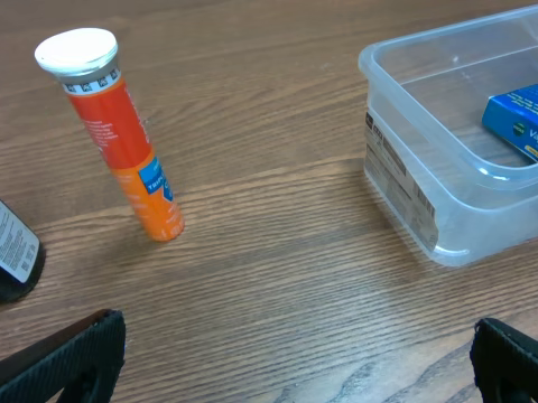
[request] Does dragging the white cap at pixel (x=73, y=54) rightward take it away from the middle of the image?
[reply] no
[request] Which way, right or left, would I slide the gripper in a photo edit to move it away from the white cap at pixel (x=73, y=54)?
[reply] right
